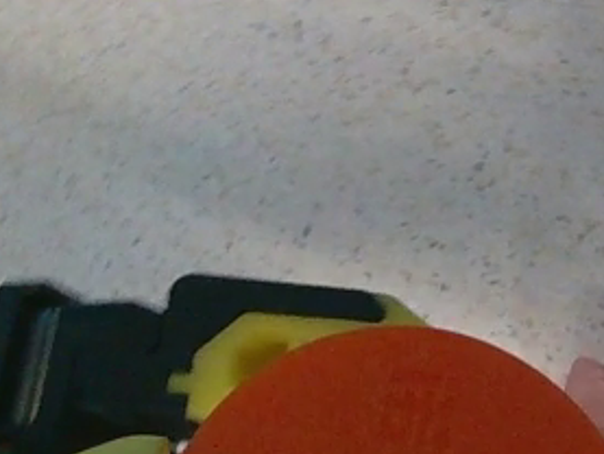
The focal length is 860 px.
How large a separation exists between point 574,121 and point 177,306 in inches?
9.71

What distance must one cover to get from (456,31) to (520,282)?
121mm

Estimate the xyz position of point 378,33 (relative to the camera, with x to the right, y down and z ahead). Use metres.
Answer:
(0.037, -0.093, 0.406)

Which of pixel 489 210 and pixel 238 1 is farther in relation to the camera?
pixel 238 1

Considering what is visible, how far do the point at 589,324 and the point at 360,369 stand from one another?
0.901ft

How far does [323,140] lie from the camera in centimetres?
40.6

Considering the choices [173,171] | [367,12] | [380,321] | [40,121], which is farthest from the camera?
[40,121]

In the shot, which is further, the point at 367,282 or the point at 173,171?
the point at 173,171

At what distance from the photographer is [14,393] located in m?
0.165

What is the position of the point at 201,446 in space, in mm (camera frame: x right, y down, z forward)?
(-9, 20, 83)

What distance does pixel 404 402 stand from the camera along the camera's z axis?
81 mm

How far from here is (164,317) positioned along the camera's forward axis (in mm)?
159

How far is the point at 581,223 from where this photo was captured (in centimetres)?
34.4

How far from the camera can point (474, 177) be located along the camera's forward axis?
1.210 feet

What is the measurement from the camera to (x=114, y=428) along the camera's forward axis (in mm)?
160

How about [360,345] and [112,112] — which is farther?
[112,112]

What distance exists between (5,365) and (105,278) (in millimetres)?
284

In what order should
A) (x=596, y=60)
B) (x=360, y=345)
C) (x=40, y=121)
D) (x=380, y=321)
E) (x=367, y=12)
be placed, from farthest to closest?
(x=40, y=121)
(x=367, y=12)
(x=596, y=60)
(x=380, y=321)
(x=360, y=345)

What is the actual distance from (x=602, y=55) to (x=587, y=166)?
0.050 meters

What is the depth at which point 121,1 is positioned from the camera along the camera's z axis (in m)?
0.484

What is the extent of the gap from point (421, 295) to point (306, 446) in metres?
0.292

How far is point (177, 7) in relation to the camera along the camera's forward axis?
46.4cm

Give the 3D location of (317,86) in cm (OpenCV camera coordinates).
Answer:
(0.8, -6.9, 41.5)
